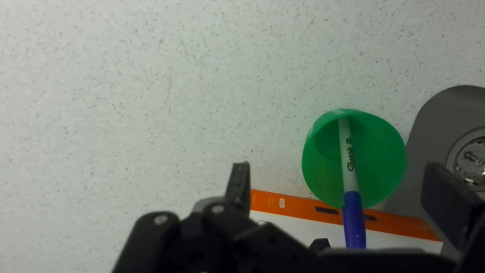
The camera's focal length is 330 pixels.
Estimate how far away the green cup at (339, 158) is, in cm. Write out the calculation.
Actual size ≈ 7.7 cm
Opposite edges: (302, 158), (406, 158)
Apparent size = 406 − 302 = 104 px
Depth = focal length × actual size ÷ apparent size = 330 × 7.7 ÷ 104 = 24.4 cm
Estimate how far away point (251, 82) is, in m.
0.315
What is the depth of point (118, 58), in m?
0.314
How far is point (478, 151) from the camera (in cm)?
32.4
